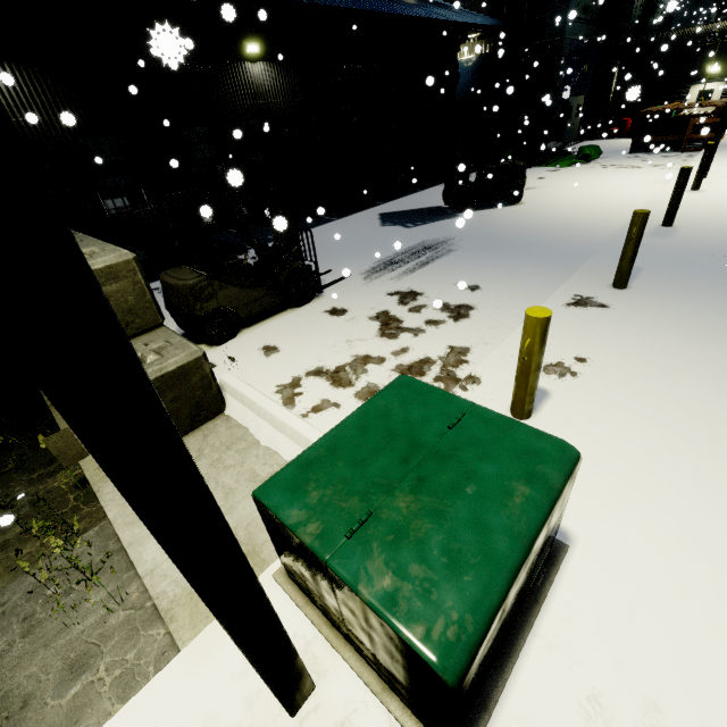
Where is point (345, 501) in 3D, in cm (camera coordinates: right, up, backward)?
(-9, -72, -189)

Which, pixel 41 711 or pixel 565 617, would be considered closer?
pixel 565 617

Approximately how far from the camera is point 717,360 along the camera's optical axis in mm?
4117

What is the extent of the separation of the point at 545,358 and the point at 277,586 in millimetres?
3809

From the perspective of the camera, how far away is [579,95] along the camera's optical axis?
22.5 m

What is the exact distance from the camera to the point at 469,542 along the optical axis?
1.65 m

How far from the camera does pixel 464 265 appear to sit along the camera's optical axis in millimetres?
7859

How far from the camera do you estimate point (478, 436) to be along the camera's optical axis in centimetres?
217

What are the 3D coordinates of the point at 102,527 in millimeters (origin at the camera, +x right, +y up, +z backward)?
(-2841, -1789, -3961)

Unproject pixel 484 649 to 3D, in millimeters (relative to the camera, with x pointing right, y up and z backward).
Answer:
(488, -1153, -1467)

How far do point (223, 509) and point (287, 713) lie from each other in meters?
1.83

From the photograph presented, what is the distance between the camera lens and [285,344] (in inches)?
226

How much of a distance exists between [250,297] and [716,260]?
8.08m

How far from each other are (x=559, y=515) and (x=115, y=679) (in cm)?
339

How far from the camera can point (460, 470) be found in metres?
1.97

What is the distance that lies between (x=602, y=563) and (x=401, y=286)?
5.64 metres

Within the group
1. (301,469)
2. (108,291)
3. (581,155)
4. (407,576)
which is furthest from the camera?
(581,155)

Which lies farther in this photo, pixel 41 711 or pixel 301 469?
pixel 41 711

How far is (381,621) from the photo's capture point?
4.86 ft

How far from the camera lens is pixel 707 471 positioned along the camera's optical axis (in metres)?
2.97

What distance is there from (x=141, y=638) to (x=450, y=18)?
66.5ft

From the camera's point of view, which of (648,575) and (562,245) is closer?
(648,575)

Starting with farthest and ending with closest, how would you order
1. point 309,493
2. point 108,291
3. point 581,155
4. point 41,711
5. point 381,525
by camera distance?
point 581,155 > point 108,291 > point 41,711 > point 309,493 > point 381,525
